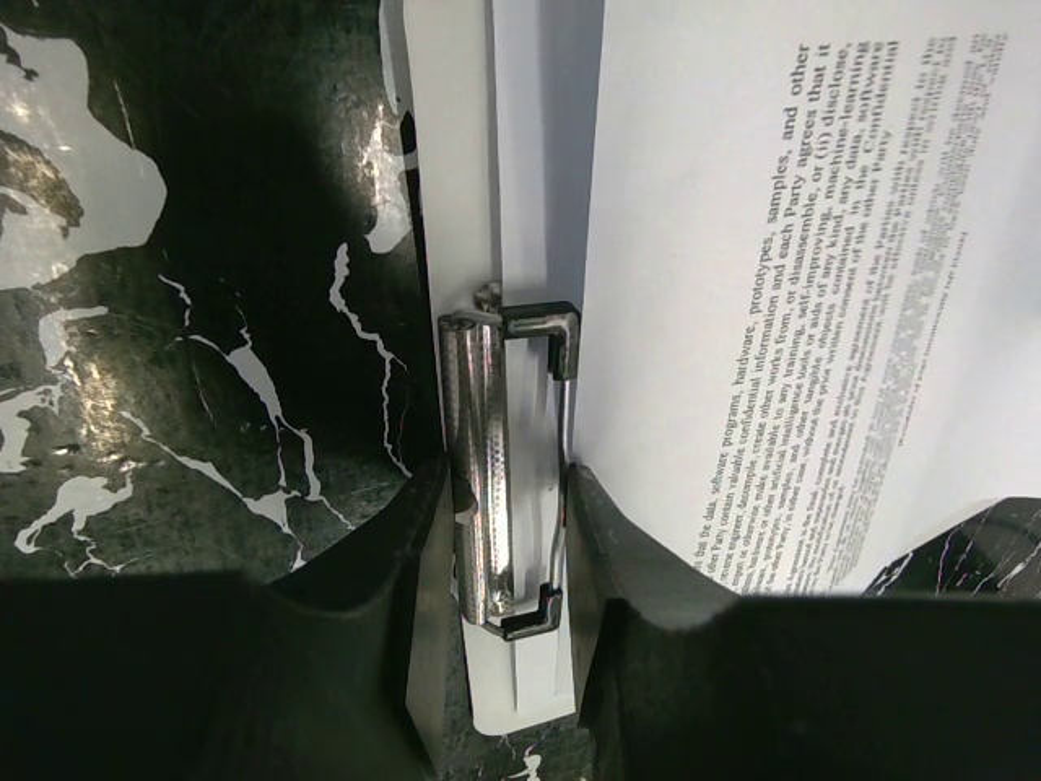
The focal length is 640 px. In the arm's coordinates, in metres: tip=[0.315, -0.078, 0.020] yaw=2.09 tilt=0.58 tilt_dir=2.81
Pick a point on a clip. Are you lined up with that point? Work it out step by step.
Clip: pixel (480, 472)
Going straight down, the gripper lands at: (514, 478)
Offset right in the picture ≈ -0.010 m
Offset up in the picture ≈ 0.005 m
Picture right, in the arm's axes = (cos(yaw), sin(yaw)) = (cos(2.09), sin(2.09)) = (-0.496, 0.868)
Picture up, in the arm's axes = (-sin(yaw), cos(yaw)) = (-0.868, -0.496)
Move = offset right × picture right + offset up × picture up = -0.010 × (-0.496, 0.868) + 0.005 × (-0.868, -0.496) = (0.001, -0.011) m
Goal = tip + move = (0.315, -0.078) + (0.001, -0.011) = (0.316, -0.089) m
Distance to move = √(0.001² + (-0.011)²) = 0.011 m
Lined up (within 0.02 m)? 0.011 < 0.02, so yes
